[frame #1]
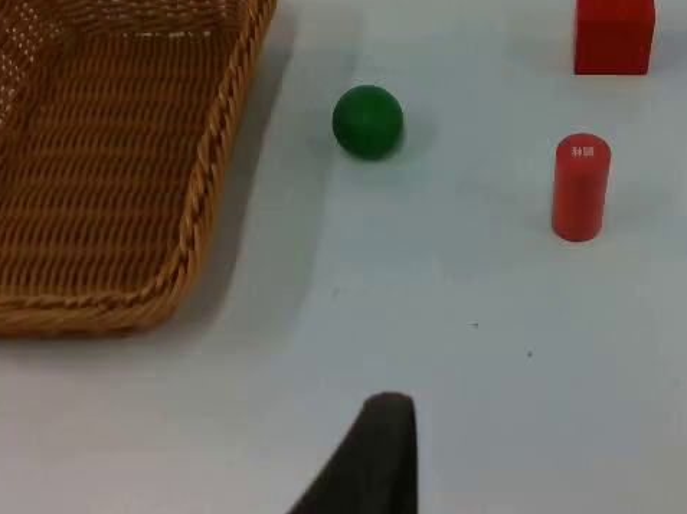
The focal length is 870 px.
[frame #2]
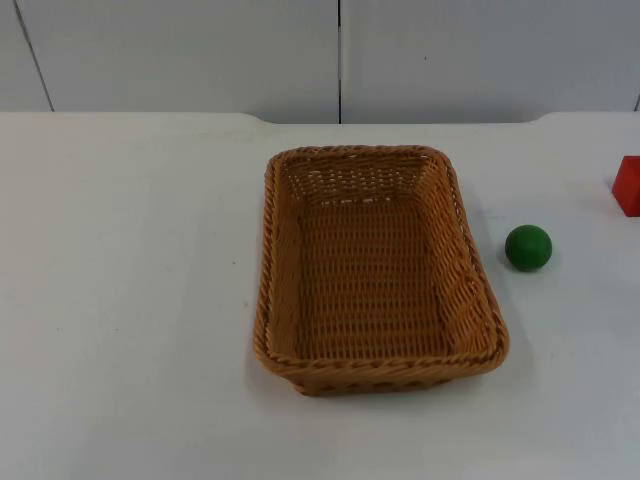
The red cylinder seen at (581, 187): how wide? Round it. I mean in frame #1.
1 in

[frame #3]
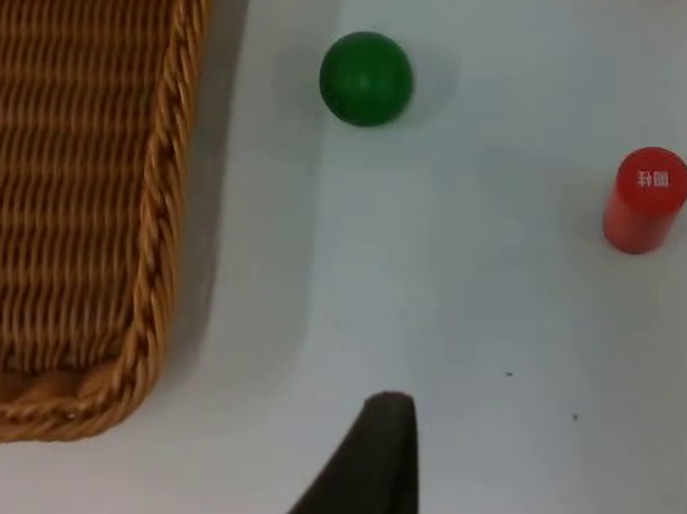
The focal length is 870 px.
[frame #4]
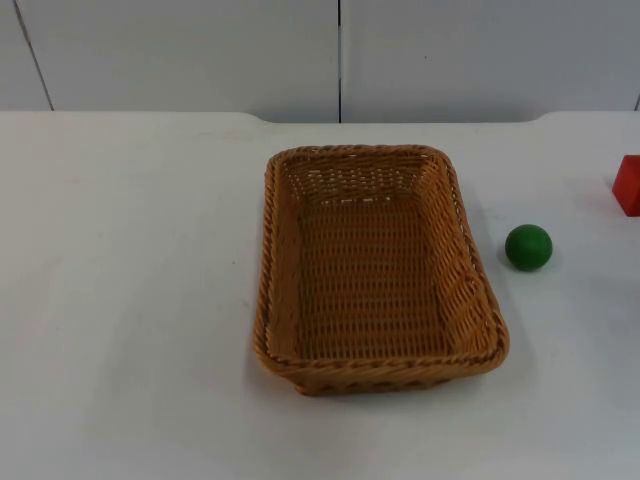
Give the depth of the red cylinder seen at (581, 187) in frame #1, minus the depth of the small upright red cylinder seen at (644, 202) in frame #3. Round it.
4 in

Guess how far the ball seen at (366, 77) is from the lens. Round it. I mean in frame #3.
16 in

